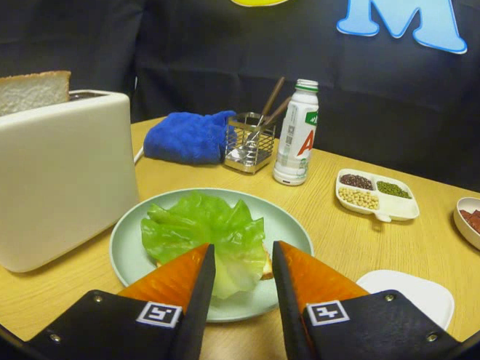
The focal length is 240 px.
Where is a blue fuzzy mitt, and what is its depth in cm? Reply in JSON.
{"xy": [186, 140], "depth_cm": 44.2}
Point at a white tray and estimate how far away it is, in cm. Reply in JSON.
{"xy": [400, 209], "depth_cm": 32.4}
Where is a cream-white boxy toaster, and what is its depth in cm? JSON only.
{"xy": [57, 191], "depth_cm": 16.1}
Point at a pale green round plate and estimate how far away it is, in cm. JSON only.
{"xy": [244, 305], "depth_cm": 15.8}
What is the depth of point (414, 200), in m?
0.350
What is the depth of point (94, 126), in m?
0.191
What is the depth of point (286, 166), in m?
0.416
